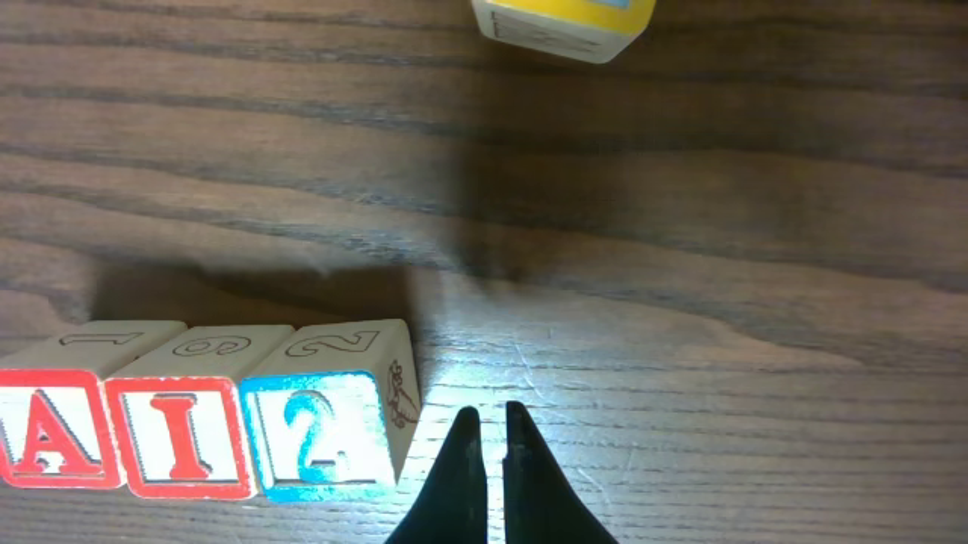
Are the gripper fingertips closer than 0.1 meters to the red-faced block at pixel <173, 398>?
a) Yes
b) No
a
